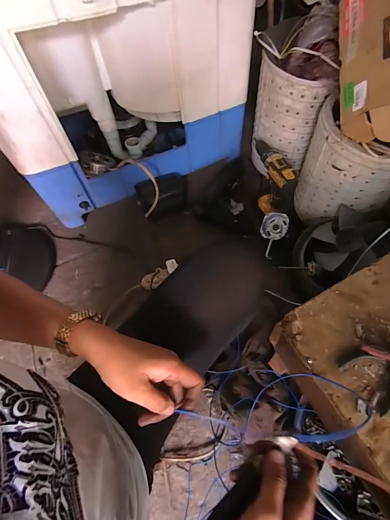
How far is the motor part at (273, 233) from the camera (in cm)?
86.0
